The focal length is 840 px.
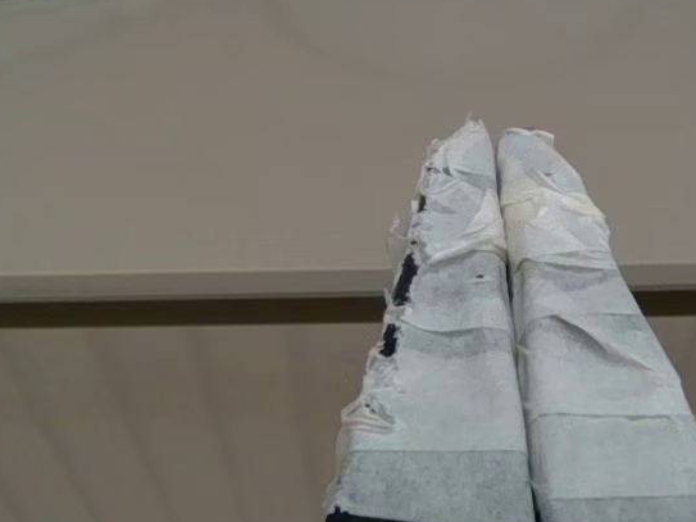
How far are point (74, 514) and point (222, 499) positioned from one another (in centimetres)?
9.4

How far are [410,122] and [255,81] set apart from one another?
0.089 m

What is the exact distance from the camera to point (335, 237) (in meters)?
0.378

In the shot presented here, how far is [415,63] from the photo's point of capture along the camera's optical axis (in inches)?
18.02

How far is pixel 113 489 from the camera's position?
20.06 inches

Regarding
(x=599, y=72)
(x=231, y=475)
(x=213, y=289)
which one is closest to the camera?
(x=213, y=289)

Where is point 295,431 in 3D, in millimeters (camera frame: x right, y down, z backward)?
(-26, 90, -457)

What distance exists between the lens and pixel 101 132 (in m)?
0.431

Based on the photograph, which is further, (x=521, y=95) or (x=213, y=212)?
(x=521, y=95)

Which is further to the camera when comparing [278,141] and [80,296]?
[278,141]

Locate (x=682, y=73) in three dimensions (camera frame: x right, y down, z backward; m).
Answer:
(0.187, -0.104, -0.444)

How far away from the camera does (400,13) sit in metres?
0.490

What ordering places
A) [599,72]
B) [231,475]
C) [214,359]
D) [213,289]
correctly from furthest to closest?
[231,475]
[599,72]
[214,359]
[213,289]

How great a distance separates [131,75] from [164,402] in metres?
0.174

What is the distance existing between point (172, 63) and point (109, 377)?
171 millimetres

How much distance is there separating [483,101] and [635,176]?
0.090 m

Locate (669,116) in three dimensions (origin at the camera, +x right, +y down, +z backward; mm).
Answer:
(170, -76, -422)

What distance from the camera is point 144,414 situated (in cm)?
44.8

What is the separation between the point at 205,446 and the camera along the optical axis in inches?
18.49

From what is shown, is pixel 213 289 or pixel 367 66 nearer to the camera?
pixel 213 289

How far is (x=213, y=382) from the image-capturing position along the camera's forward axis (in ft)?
1.393

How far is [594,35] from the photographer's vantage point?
470mm

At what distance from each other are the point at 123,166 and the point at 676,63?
0.302 metres
